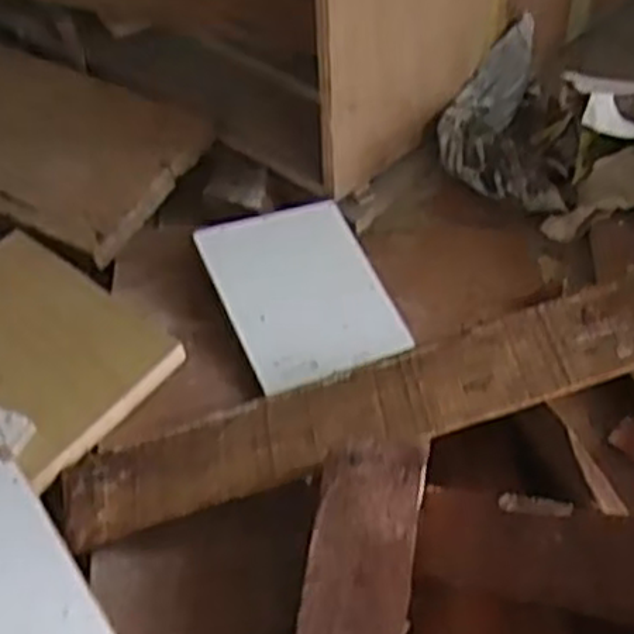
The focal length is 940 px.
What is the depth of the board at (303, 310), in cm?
80.9
